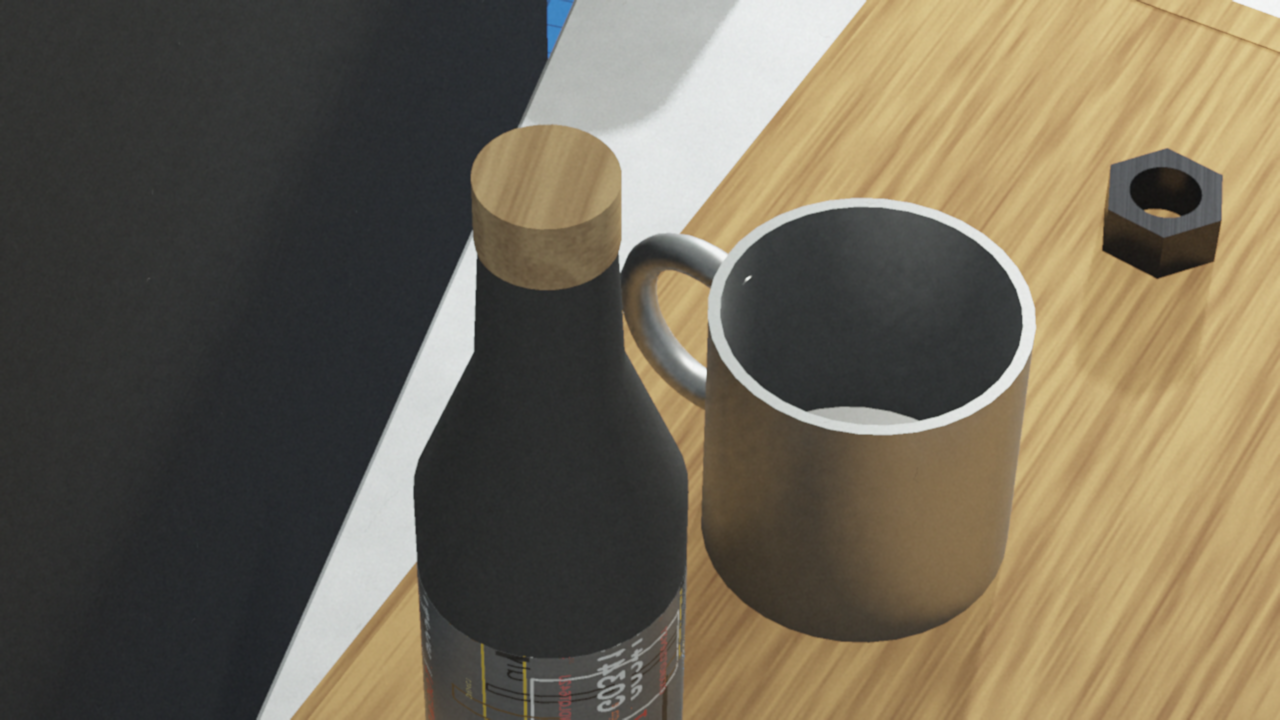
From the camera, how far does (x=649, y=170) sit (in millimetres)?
1474

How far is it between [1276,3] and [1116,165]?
551 mm

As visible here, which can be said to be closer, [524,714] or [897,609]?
[524,714]

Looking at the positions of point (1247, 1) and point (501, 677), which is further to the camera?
point (1247, 1)

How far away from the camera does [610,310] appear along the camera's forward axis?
0.718 meters

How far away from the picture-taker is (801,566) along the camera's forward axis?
0.899 metres

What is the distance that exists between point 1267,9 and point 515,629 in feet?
2.810

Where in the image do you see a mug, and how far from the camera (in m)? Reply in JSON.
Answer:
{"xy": [861, 356], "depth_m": 0.952}

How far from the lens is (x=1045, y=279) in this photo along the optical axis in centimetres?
100.6

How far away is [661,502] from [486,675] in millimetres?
58

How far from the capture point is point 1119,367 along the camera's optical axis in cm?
98.3

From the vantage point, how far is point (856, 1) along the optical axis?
154.8cm

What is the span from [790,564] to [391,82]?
27.60 inches

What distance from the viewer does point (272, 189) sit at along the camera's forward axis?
4.656 ft

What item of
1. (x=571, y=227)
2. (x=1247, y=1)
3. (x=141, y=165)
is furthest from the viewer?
(x=1247, y=1)

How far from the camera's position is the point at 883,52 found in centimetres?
107.1

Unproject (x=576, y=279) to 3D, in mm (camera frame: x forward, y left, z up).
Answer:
(703, 13, 16)

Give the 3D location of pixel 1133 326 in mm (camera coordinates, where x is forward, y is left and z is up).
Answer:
(994, -139, 9)
